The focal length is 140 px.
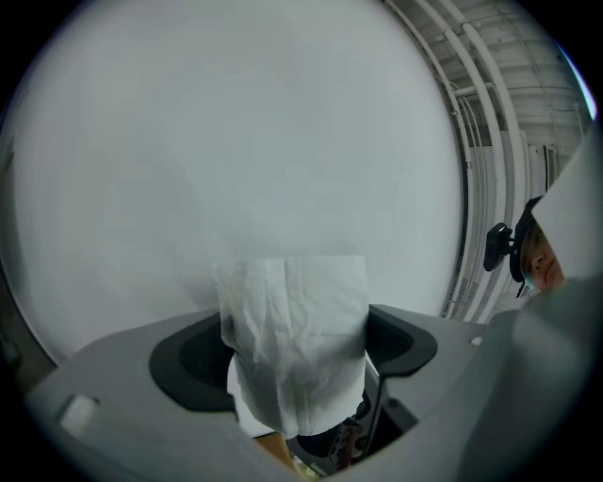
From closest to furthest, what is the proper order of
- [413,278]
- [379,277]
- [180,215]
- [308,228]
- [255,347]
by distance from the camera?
[255,347] → [180,215] → [308,228] → [379,277] → [413,278]

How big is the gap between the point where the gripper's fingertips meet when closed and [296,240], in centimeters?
13.2

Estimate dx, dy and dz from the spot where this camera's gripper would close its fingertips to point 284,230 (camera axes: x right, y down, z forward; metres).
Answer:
(-0.037, -0.067, 0.109)

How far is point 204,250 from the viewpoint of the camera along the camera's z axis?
17.7 cm

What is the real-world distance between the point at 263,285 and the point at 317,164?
0.715 feet

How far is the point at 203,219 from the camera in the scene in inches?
6.70

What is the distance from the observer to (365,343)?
74 mm

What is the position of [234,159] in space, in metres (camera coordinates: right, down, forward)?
(-0.094, -0.110, 0.170)

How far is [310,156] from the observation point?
0.700 feet

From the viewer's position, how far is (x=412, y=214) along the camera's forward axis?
330 millimetres

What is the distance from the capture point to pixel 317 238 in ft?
0.804

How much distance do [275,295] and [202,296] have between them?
0.195 metres

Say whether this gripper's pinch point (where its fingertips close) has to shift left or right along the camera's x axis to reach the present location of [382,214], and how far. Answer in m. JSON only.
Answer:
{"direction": "right", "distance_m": 0.171}

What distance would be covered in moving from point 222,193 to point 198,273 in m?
0.121

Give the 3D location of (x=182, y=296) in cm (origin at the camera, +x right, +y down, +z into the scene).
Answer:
(-18.5, 8.8, 17.2)

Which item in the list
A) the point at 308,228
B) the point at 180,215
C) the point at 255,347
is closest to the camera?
the point at 255,347

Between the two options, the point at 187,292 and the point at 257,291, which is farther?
the point at 187,292

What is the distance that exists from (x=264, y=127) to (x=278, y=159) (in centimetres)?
5.5

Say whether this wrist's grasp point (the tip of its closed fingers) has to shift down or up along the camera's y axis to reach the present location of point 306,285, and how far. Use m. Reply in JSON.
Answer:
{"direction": "up", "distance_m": 0.030}

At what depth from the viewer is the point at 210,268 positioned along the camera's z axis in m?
0.185

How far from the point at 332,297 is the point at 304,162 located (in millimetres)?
210

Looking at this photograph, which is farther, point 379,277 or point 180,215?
point 379,277

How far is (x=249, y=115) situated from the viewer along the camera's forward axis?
162 millimetres

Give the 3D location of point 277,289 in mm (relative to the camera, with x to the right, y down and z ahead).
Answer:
(-12, 25, 66)

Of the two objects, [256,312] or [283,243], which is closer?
[256,312]

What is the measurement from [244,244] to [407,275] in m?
0.462

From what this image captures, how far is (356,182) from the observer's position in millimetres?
254
